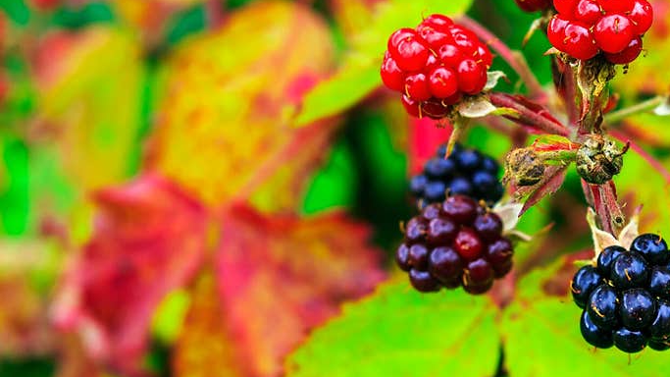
Of the two, the green leaf at column 617, row 376 and the red autumn leaf at column 133, row 264, which one is farther back? Answer in a sentence.
Answer:
The red autumn leaf is farther.
